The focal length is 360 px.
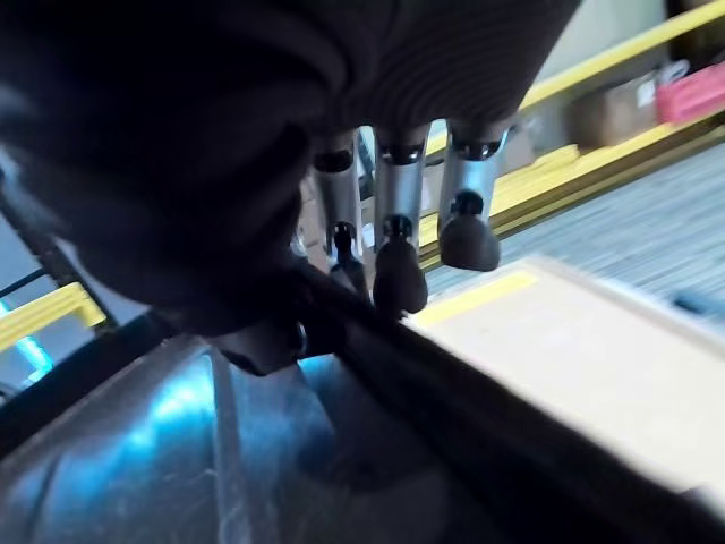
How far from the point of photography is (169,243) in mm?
66

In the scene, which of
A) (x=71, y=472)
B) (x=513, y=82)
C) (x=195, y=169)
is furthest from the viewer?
(x=71, y=472)

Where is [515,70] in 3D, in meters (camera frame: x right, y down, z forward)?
(0.037, -0.048, 0.078)

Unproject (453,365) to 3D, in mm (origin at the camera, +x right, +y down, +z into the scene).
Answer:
(21, 15, 69)

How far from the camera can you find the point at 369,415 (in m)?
0.127

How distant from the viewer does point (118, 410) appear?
221 millimetres

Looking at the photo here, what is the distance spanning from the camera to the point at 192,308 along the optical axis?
0.248 ft

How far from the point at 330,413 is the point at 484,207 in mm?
104

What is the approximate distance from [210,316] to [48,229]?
0.041 metres

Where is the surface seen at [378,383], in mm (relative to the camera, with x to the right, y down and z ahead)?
(8, 22, 83)

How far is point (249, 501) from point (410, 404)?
0.366 feet

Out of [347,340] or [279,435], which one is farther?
[279,435]

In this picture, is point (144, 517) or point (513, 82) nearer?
point (513, 82)

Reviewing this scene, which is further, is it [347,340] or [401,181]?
[401,181]

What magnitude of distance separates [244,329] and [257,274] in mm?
17

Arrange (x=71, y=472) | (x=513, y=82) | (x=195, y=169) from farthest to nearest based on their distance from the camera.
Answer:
1. (x=71, y=472)
2. (x=513, y=82)
3. (x=195, y=169)

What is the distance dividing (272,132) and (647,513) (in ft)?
0.260

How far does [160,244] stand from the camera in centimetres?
6.7

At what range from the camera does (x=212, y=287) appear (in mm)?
73

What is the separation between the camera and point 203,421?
17.1cm

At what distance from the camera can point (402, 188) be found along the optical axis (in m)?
0.130

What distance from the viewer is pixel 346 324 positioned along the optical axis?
0.086 metres

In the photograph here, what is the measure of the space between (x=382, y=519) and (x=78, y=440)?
188mm
